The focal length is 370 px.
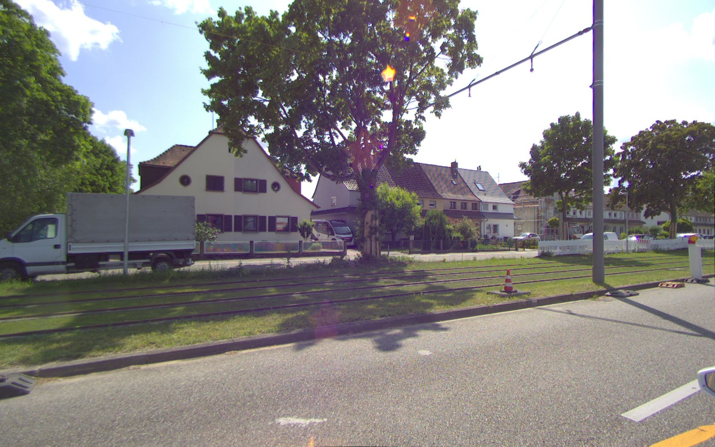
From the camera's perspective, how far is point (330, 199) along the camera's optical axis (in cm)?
4104

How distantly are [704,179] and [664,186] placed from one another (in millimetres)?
17788

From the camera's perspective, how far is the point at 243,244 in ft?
87.5

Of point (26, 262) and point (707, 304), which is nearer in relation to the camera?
point (707, 304)

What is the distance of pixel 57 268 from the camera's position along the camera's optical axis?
11605 millimetres

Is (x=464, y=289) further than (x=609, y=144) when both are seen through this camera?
No

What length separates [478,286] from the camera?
10.1m

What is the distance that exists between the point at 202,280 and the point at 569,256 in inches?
816

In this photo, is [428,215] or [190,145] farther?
[428,215]

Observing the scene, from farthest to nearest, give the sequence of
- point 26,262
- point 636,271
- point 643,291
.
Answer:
1. point 636,271
2. point 26,262
3. point 643,291

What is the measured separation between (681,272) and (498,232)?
3694cm

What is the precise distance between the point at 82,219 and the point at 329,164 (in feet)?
31.6

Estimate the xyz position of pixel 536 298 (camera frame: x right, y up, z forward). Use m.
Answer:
(3.99, -1.57, 8.28)

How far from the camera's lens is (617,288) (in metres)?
9.48

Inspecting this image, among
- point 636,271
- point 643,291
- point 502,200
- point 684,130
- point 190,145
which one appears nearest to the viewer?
point 643,291

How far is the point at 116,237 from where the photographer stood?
12.3 metres

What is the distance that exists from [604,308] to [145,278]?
12.1 m

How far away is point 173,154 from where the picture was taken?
92.7 feet

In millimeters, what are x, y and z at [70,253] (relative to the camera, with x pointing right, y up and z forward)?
(-9309, -839, 11761)

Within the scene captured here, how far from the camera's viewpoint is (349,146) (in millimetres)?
17364

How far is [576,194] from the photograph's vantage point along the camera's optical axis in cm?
2725

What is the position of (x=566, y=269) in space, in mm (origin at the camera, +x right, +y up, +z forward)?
(8315, -1682, 14790)

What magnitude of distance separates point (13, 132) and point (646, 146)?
143ft
